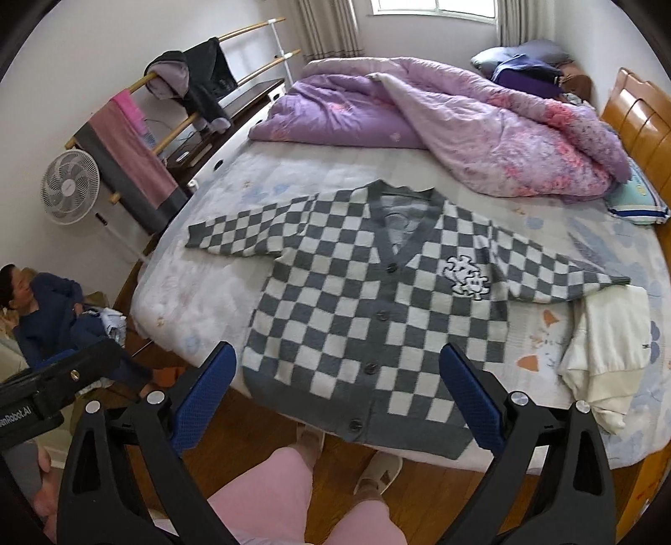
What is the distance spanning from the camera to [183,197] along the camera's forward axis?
1.414m

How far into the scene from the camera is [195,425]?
0.241ft

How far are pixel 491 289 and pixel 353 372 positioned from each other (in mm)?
352

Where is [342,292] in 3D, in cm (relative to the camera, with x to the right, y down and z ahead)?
(1.6, 4.2, 58.3)

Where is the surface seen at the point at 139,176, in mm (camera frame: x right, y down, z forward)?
(-1119, -556, 1089)

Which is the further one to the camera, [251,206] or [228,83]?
[228,83]

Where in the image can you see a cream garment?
(604,352)

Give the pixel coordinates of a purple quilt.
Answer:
[440,126]

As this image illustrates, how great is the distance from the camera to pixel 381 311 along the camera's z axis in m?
0.529

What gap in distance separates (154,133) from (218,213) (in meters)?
1.171

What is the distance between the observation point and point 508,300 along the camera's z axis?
1.534 ft

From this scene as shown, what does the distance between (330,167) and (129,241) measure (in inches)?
61.29

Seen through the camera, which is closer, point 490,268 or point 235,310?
point 490,268

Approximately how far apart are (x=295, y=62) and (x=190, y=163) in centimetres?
210.0

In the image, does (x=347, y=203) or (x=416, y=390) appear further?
(x=347, y=203)

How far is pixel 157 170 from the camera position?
46.53 inches

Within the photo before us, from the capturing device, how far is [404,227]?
2.103 feet

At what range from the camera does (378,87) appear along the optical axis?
878 millimetres

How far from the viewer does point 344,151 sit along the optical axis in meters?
0.879
